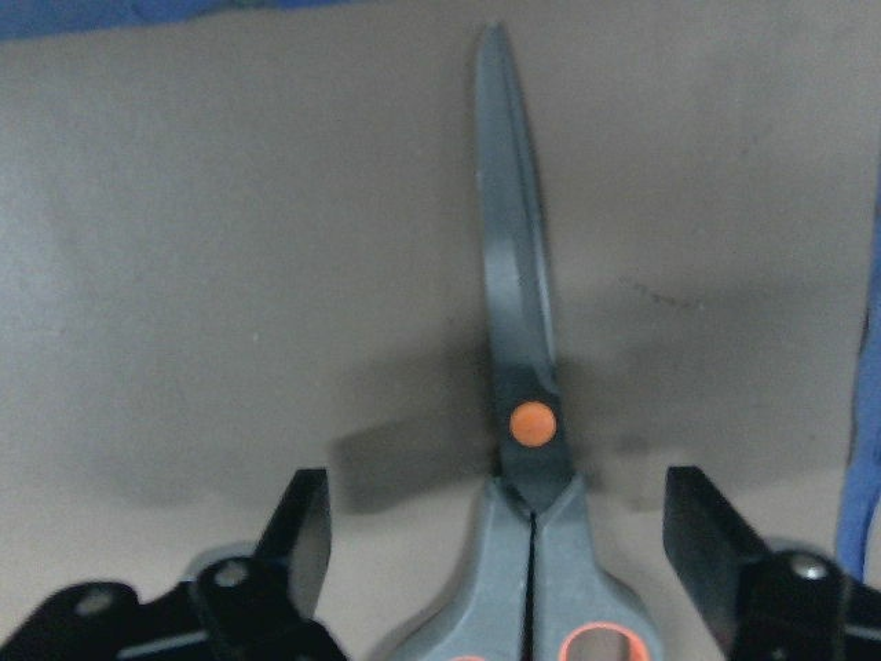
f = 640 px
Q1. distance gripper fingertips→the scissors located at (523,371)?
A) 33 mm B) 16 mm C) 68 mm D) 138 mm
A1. A)

